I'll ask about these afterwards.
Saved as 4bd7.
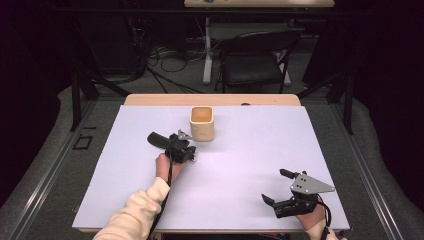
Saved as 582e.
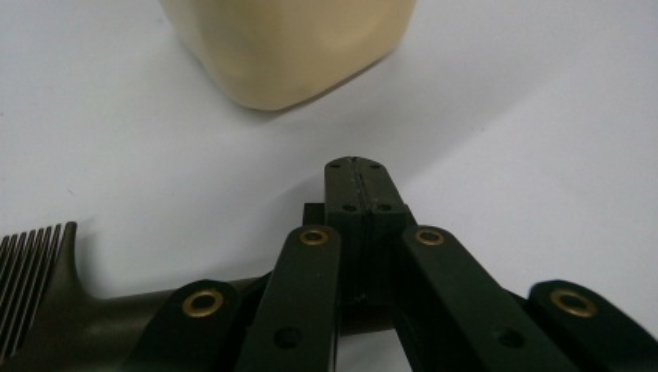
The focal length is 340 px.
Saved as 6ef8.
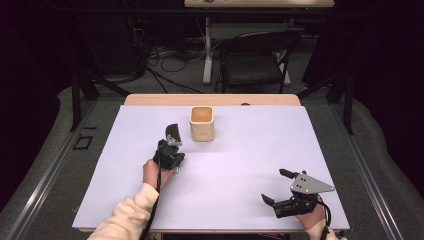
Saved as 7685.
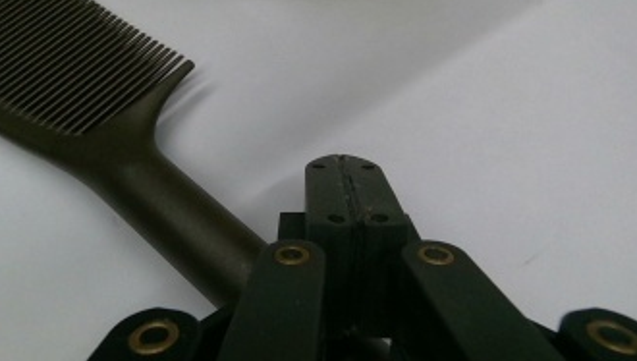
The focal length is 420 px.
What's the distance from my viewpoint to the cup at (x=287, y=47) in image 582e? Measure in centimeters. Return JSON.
{"value_cm": 9.8}
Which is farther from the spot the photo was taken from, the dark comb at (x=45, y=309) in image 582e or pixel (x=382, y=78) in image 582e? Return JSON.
{"value": "pixel (x=382, y=78) in image 582e"}
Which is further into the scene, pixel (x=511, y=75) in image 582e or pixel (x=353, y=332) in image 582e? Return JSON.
{"value": "pixel (x=511, y=75) in image 582e"}
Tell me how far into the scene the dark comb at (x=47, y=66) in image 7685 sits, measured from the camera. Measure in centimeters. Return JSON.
{"value_cm": 12.7}
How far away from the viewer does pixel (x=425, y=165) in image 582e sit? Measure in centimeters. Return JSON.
{"value_cm": 12.4}
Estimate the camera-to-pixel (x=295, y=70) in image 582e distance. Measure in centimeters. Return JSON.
{"value_cm": 10.8}
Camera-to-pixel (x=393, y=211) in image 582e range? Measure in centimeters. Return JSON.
{"value_cm": 7.7}
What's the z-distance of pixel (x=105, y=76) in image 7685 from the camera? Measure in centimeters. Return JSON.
{"value_cm": 12.7}
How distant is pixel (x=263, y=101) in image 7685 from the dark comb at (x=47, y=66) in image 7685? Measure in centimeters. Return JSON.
{"value_cm": 6.8}
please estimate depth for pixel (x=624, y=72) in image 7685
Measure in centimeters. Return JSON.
{"value_cm": 13.2}
